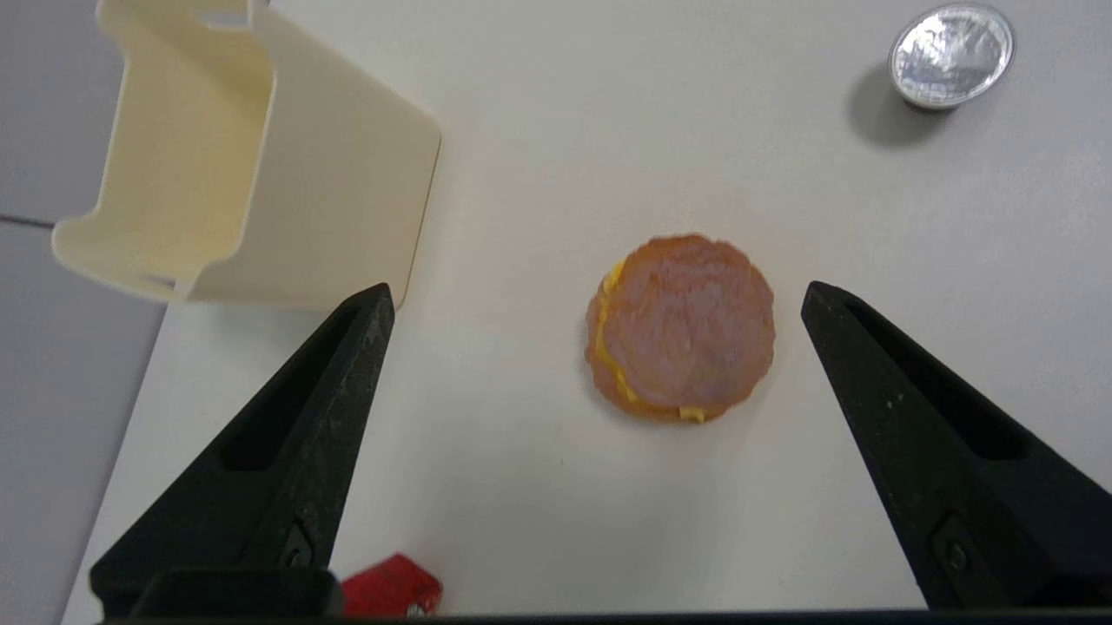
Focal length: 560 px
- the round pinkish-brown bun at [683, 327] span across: 2.8 inches
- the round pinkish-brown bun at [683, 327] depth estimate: 7.8 inches
